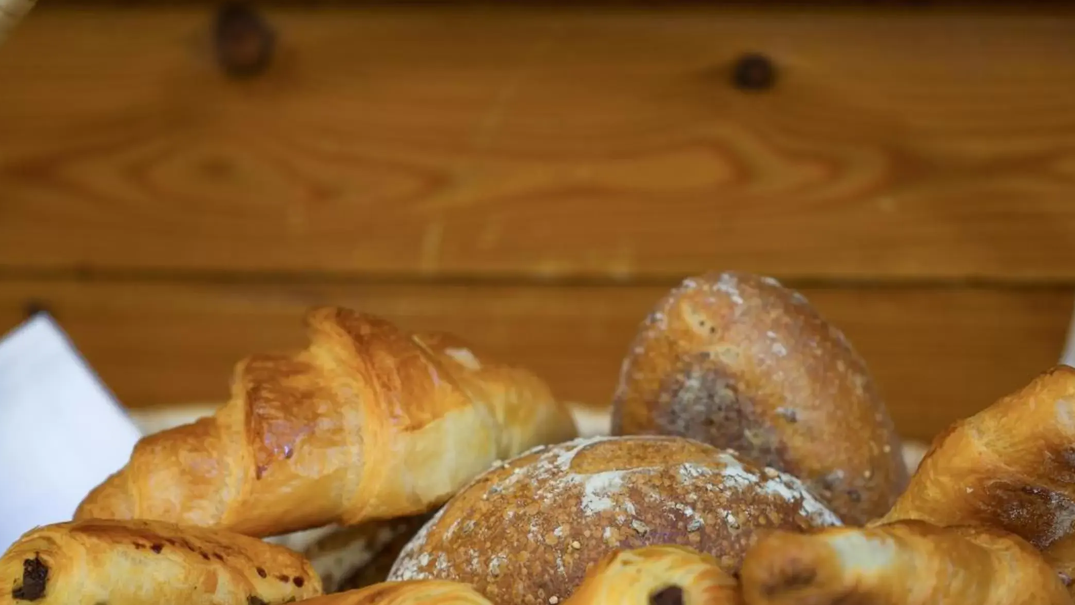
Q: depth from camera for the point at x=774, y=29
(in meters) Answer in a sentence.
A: It's roughly 0.703 m from the lens.
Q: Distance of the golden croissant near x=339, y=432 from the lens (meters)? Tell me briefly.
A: Close to 0.538 m.
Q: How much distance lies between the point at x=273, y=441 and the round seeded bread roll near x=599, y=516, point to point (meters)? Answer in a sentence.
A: It comes to 0.092 m.
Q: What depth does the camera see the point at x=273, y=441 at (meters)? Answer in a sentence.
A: I'd say 0.529 m.
